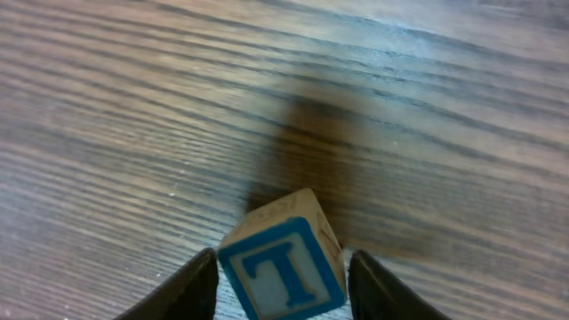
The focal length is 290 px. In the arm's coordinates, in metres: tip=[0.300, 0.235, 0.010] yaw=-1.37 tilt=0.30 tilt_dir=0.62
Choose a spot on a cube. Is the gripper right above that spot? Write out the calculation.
Cube: at (279, 253)
Spot straight below the gripper: (281, 264)
Gap right in the image ≈ 0.001 m
Gap up in the image ≈ 0.010 m
Image right, in the arm's axes = (cos(yaw), sin(yaw)) = (cos(-1.37), sin(-1.37)) = (0.199, -0.980)
Image up, in the arm's axes = (-sin(yaw), cos(yaw)) = (0.980, 0.199)
Move = gap right × image right + gap up × image up = 0.001 × (0.199, -0.980) + 0.010 × (0.980, 0.199) = (0.010, 0.001) m
Goal = tip + move = (0.300, 0.235) + (0.010, 0.001) = (0.310, 0.236) m
Length of the move = √(0.010² + 0.001²) = 0.010 m
Lined up (within 0.02 m)? 0.010 < 0.02, so yes
